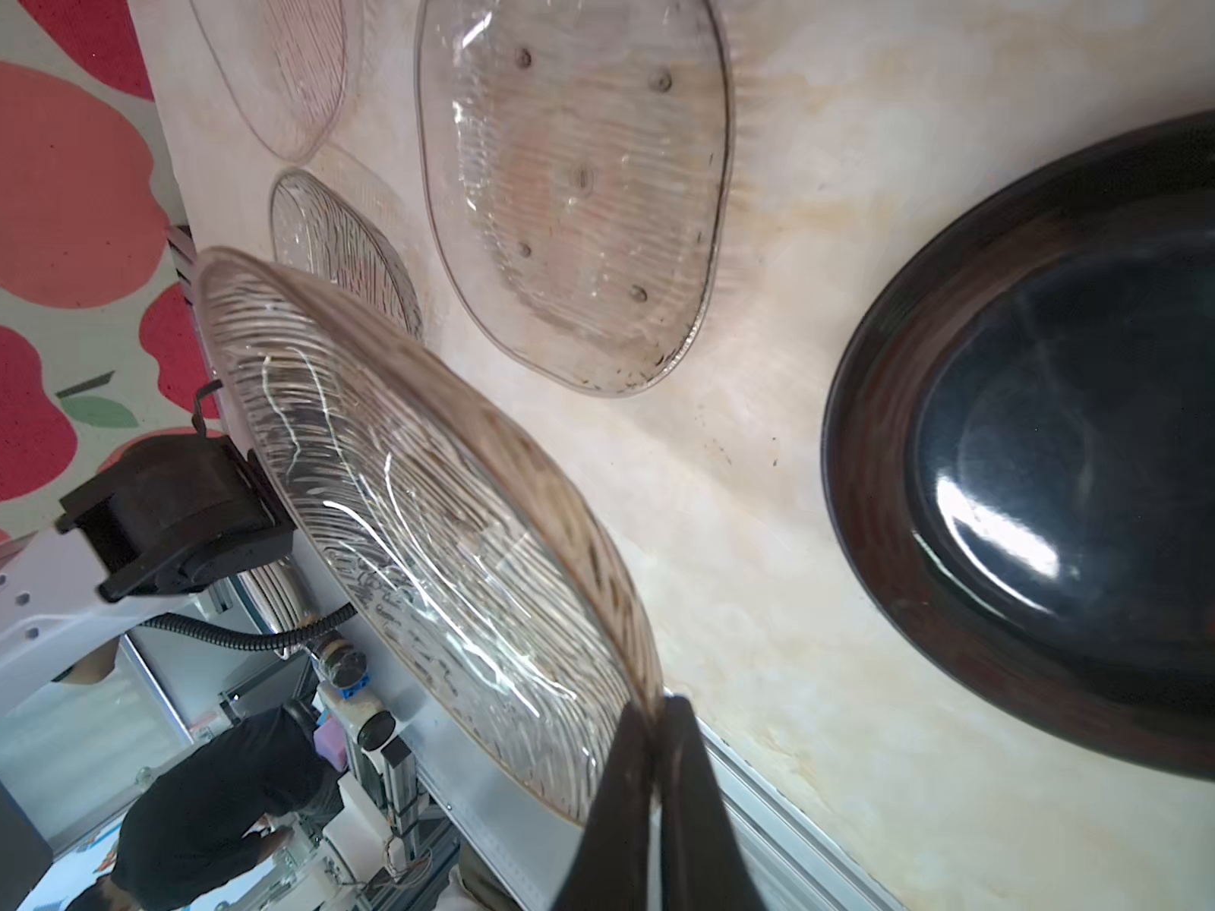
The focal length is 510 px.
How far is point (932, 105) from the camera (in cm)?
12.9
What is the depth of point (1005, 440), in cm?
14.2
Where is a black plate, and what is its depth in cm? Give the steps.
Pixel: (1099, 428)
Endpoints: (1099, 145), (1099, 749)
Size in pixels = 749 - 145 = 604 px
True size ~ 14.8 cm
Distance = focal length * true size / size in pixels = 510 * 14.8 / 604 = 12.5 cm
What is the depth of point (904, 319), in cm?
13.4
